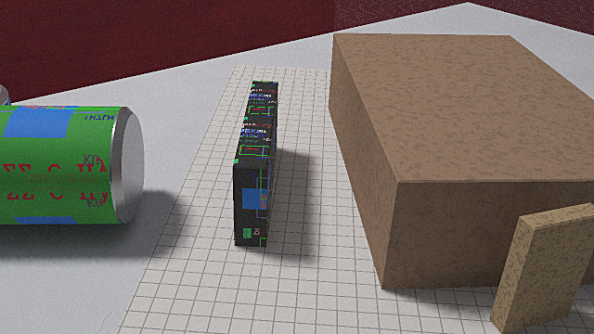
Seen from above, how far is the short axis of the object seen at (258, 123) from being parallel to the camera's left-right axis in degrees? 0
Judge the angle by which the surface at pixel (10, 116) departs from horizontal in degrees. 9
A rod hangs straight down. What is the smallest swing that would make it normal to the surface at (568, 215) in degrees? 2
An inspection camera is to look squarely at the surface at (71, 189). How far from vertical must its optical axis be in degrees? 82
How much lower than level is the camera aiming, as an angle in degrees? 31
